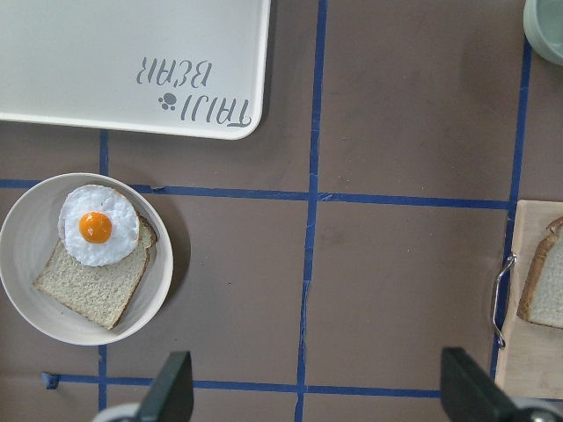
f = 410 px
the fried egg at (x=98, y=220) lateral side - Left.
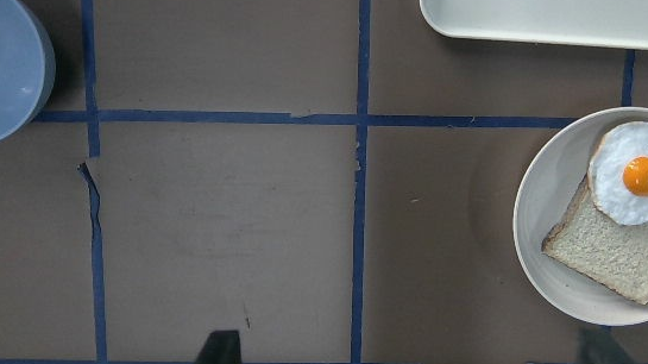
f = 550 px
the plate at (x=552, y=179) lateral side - Right.
